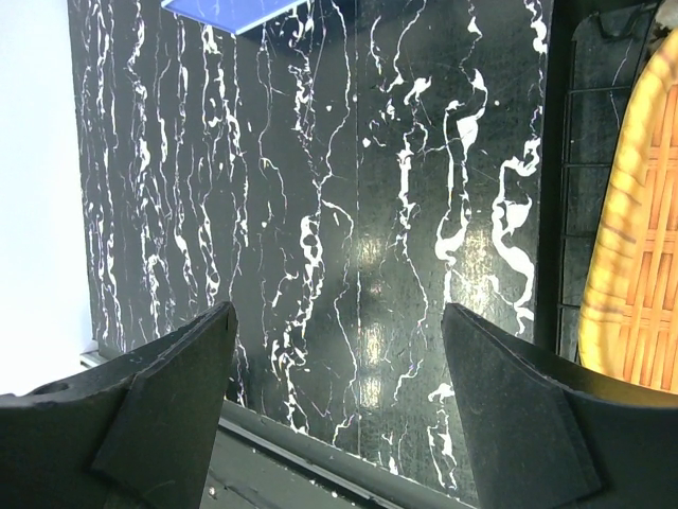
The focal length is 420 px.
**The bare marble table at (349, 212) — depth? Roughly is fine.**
~33 centimeters

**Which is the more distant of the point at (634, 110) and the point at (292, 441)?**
the point at (292, 441)

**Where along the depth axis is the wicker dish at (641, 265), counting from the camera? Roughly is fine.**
~16 centimeters

